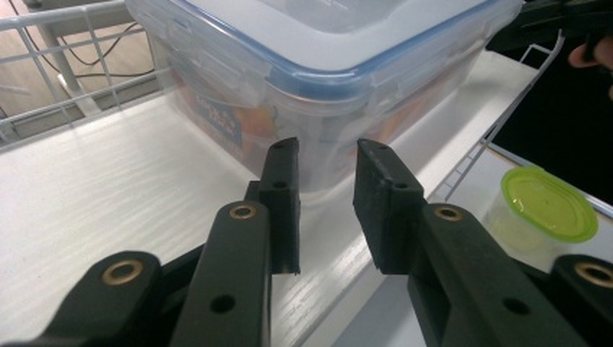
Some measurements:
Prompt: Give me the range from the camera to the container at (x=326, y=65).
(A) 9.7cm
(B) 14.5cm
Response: A

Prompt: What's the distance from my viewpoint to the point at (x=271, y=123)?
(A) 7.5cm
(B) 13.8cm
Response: B

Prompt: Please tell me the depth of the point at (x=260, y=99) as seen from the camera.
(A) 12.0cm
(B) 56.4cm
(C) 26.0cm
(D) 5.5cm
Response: A

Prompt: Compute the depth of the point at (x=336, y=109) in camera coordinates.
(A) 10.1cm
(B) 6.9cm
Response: A

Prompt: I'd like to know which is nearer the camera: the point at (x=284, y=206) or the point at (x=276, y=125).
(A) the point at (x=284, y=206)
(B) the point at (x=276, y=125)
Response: A

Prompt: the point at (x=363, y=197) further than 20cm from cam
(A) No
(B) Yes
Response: A

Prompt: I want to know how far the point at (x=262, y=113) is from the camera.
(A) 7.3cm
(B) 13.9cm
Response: B

